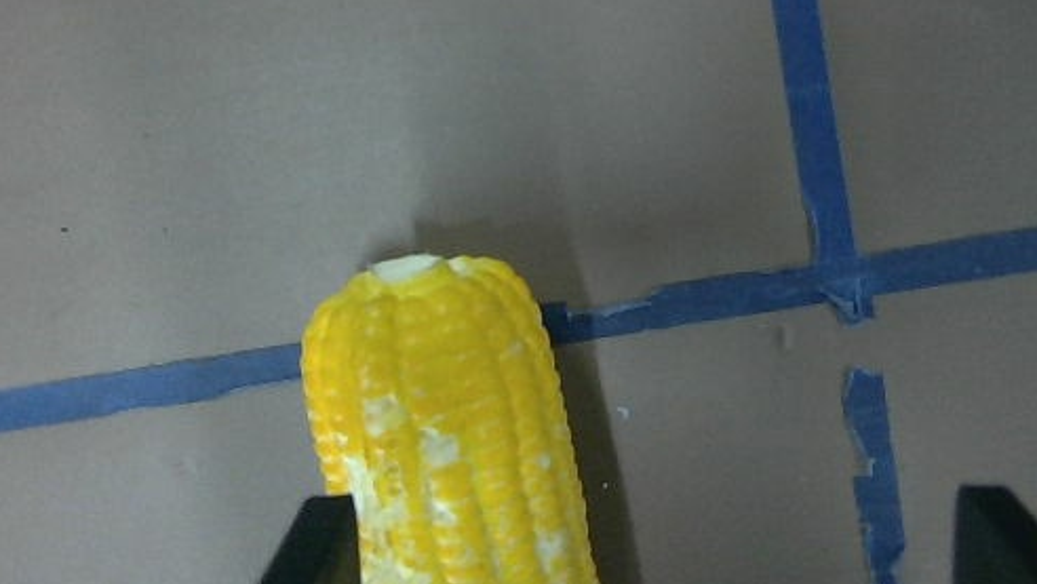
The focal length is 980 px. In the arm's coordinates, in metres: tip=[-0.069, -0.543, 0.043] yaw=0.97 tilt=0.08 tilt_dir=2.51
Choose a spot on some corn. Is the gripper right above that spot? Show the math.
Corn: at (433, 393)
Where the gripper would land: (628, 405)
Error right in the image ≈ -0.037 m
Error up in the image ≈ 0.017 m
Image right, in the arm's axes = (cos(yaw), sin(yaw)) = (cos(0.97), sin(0.97)) = (0.565, 0.825)
Image up, in the arm's axes = (-sin(yaw), cos(yaw)) = (-0.825, 0.565)
Move = error right × image right + error up × image up = -0.037 × (0.565, 0.825) + 0.017 × (-0.825, 0.565) = (-0.035, -0.021) m
Target = tip + move = (-0.069, -0.543) + (-0.035, -0.021) = (-0.104, -0.564) m
Length of the move = √((-0.035)² + (-0.021)²) = 0.041 m
Lined up (within 0.02 m)? 0.041 ≥ 0.02, so no
